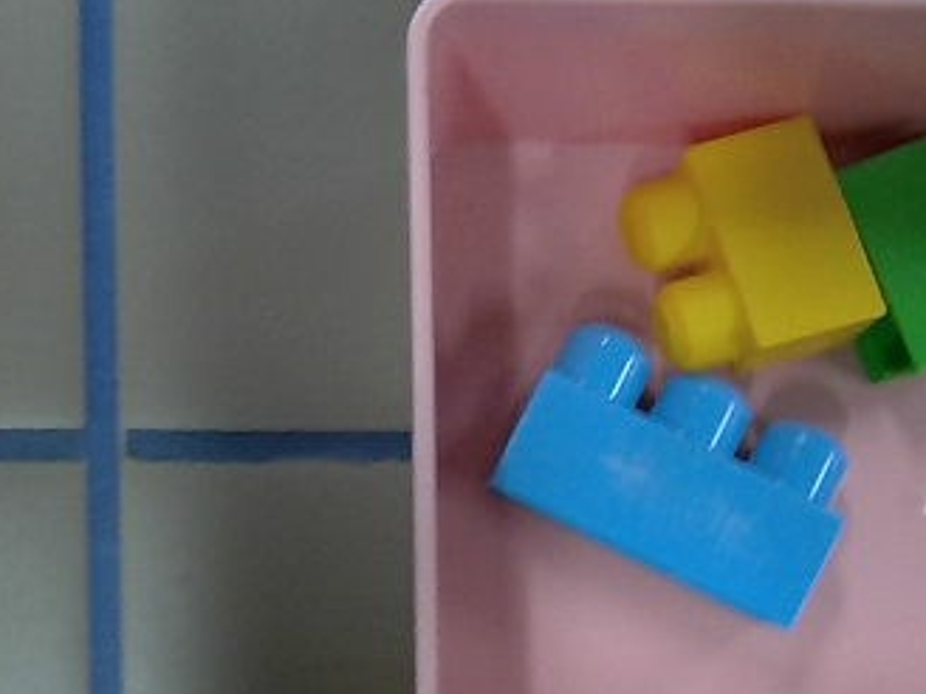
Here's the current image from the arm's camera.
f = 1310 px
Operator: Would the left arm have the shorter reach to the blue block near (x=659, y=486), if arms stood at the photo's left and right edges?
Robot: no
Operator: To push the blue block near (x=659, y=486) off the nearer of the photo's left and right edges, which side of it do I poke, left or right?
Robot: left
